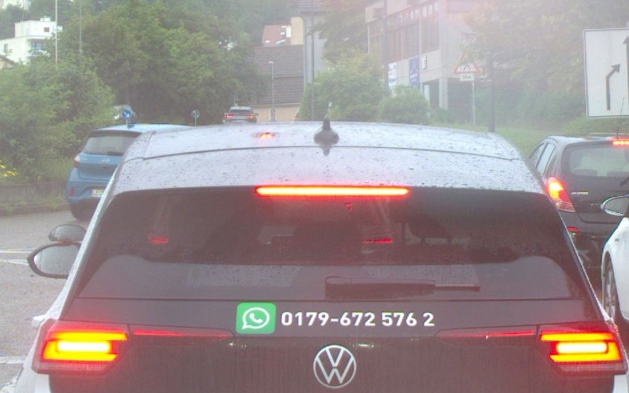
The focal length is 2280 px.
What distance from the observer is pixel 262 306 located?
226 inches

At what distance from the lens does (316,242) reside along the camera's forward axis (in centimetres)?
584

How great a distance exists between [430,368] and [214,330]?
56cm

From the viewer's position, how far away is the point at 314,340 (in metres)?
5.78

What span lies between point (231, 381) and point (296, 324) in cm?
22

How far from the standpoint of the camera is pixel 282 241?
5.82 metres

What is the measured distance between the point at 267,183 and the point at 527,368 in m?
0.82

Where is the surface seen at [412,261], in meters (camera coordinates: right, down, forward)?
(0.25, 0.16, 5.77)

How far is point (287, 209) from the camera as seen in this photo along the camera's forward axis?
5950 millimetres

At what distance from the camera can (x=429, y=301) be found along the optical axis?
18.8ft

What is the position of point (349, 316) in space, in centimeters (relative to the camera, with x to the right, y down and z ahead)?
(9, 30, 580)

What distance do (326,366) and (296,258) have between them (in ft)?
0.96

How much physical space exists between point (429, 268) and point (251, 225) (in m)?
0.51

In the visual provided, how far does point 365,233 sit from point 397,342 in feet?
0.95

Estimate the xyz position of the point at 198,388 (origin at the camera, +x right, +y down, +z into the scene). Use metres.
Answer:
(-0.30, 0.49, 5.87)

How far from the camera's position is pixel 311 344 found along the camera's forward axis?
5.79 m

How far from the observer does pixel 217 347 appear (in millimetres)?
5789

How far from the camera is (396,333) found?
5.78 metres
